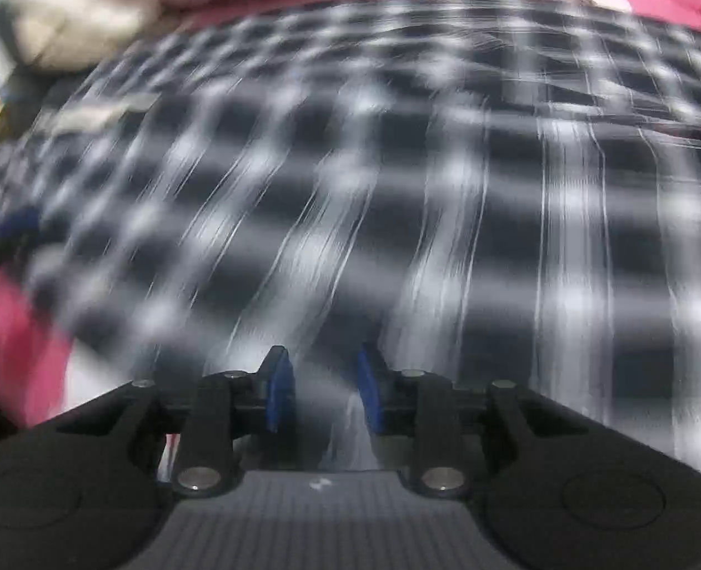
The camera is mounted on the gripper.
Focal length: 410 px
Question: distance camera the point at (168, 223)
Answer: 24.3 cm.

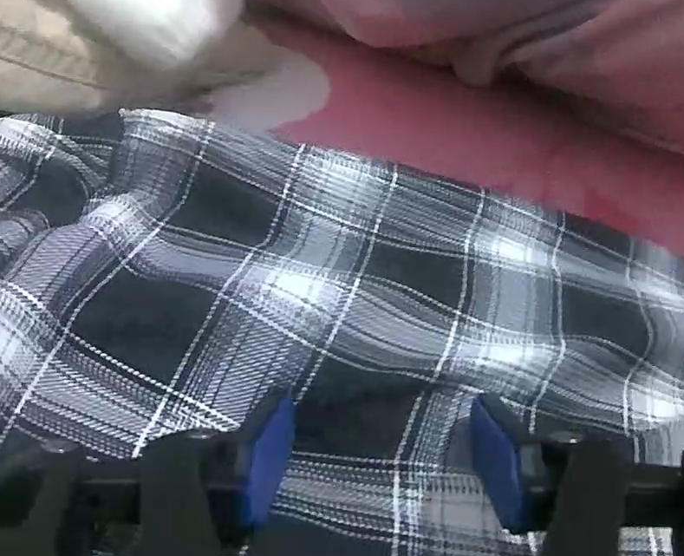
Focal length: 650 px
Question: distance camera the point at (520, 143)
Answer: 29.8 cm.

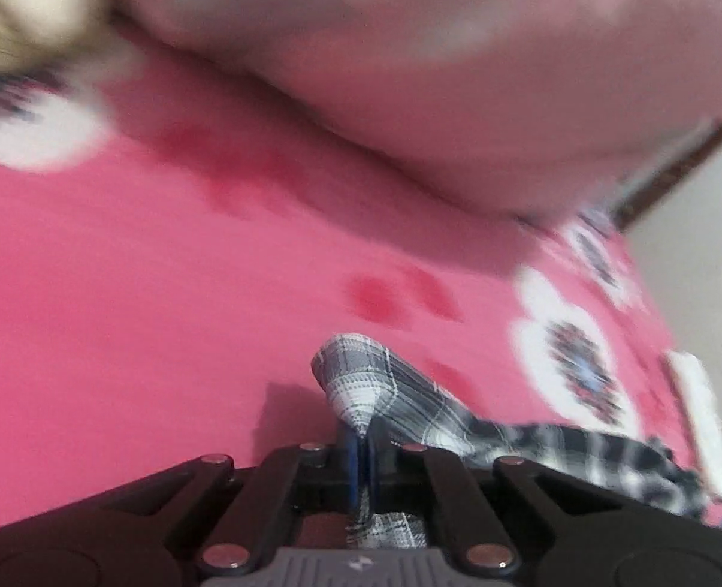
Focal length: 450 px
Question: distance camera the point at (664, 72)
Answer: 23.2 cm.

